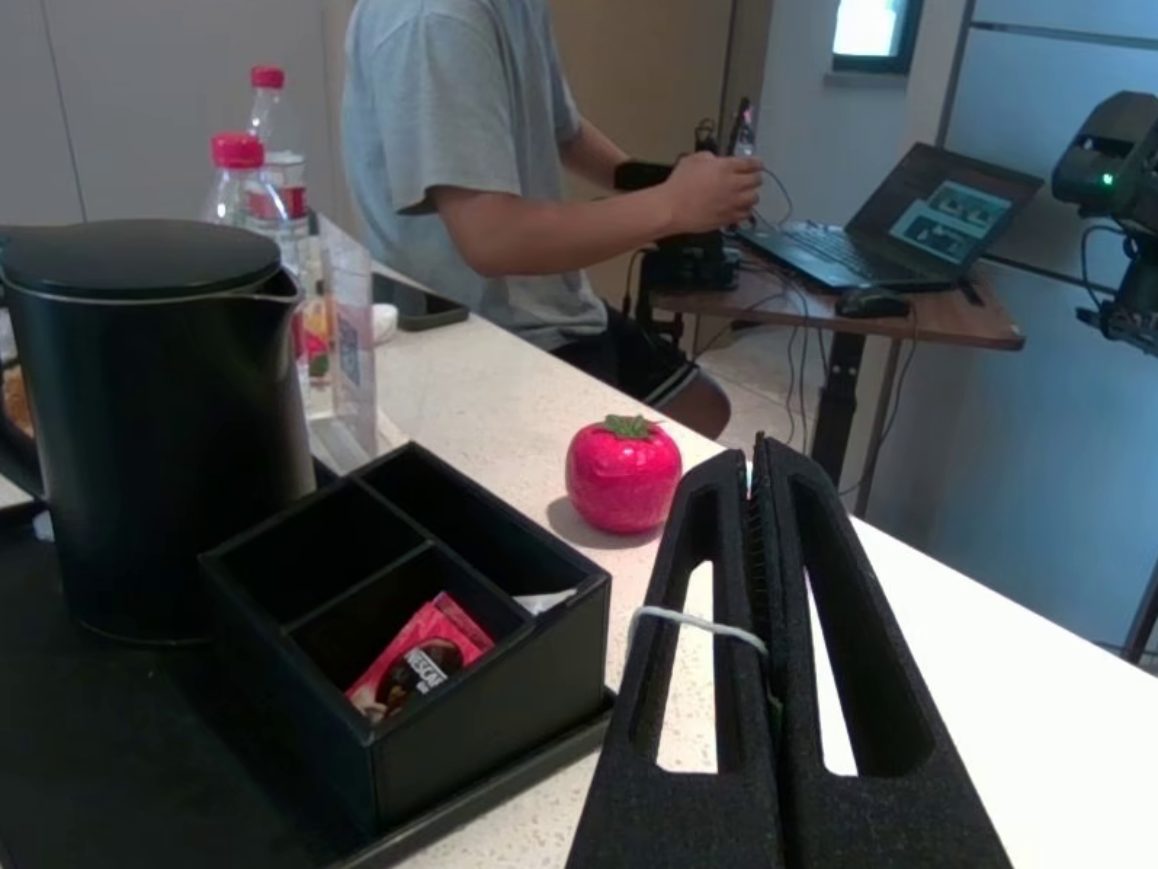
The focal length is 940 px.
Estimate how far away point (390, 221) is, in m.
1.229
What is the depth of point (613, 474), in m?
0.583
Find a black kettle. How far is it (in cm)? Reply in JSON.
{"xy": [156, 409], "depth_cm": 42.2}
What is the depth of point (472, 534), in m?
0.457
